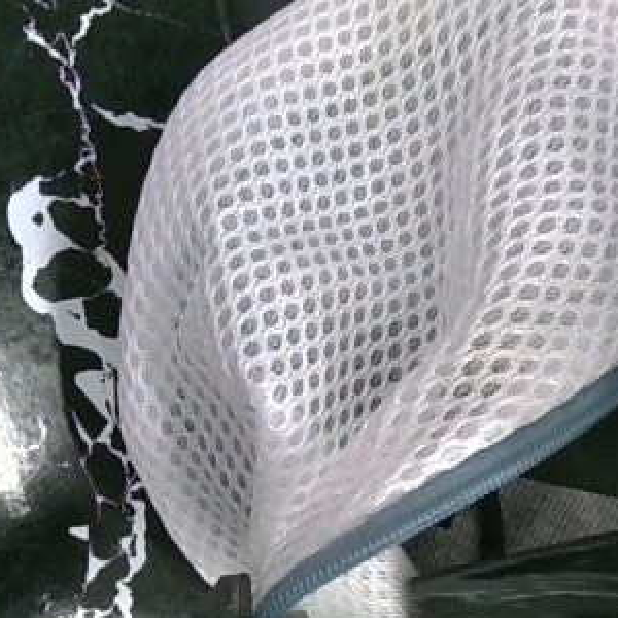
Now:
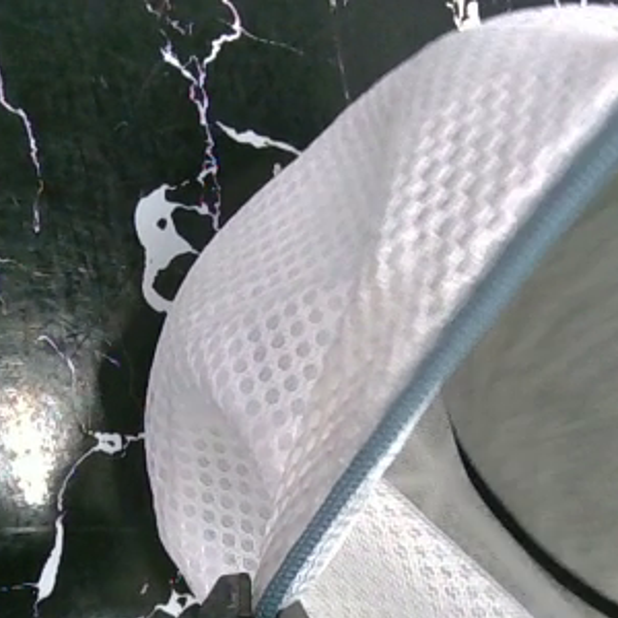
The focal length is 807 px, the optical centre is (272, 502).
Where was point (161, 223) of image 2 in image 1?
[37, 218]
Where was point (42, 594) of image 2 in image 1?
out of view
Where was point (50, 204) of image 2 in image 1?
out of view
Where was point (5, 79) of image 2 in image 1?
out of view
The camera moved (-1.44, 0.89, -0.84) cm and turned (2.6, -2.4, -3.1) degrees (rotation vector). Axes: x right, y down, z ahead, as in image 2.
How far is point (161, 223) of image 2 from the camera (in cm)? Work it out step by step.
Match in image 1: (37, 218)
Lens distortion: small
Without the rotation = (37, 218) rotated by (-2.6, 2.4, 3.1) degrees = (91, 250)
Shift in x = 91 - 161 = -70 px
Pixels from centre = 91 - 272 = -181 px
Depth = (focal length * move right - pixels from centre * move ahead) / shift = (807 * (-1.44) - (-181) * (-0.84)) / (-70) = (-1162.08 - 152.04) / (-70) = -1314.12 / (-70) = 18.8 cm
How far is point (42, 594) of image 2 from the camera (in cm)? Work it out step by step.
Match in image 1: out of view, so can't triangulate
Depth by eye ≈ 18.2 cm
